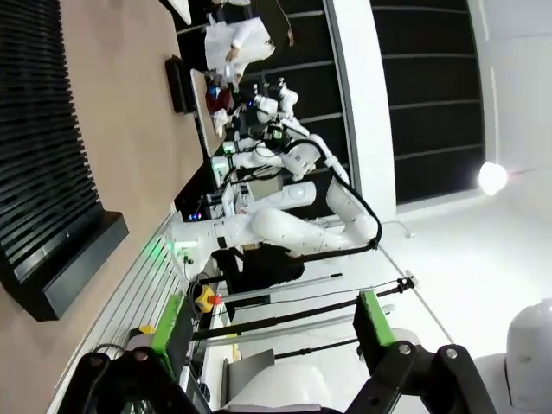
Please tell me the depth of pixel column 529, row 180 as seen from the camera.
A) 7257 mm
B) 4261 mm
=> B)
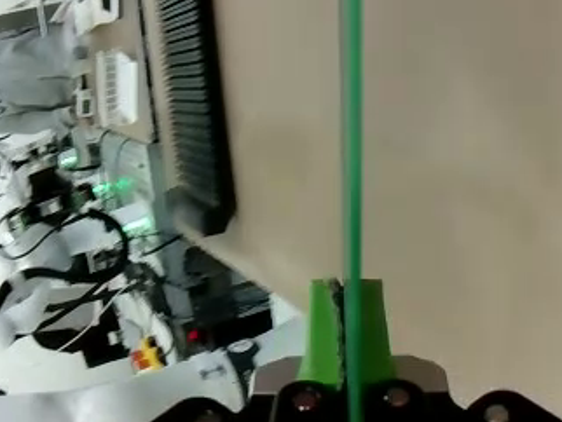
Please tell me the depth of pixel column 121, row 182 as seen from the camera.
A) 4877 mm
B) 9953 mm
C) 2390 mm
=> C)
